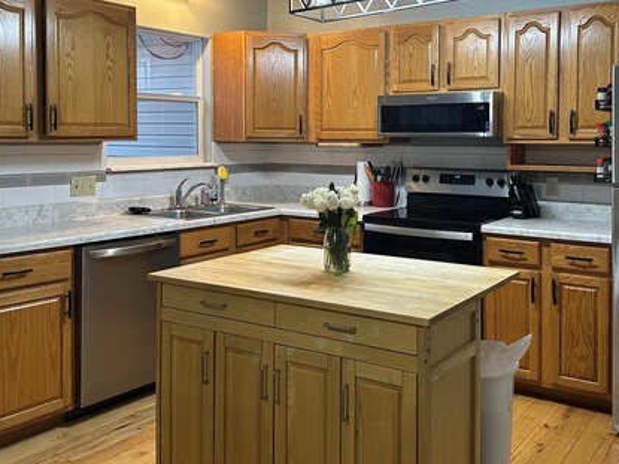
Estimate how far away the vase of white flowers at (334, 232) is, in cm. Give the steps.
Opposite edges: (318, 186), (349, 271)
Physical size ≈ 31.5 cm
Size in pixels = √((349 − 318)² + (271 − 186)²) = 90 px
Focal length ≈ 650 px
Distance from the camera = focal length × physical size ÷ size in pixels = 650 × 31.5 ÷ 90 = 227.5 cm
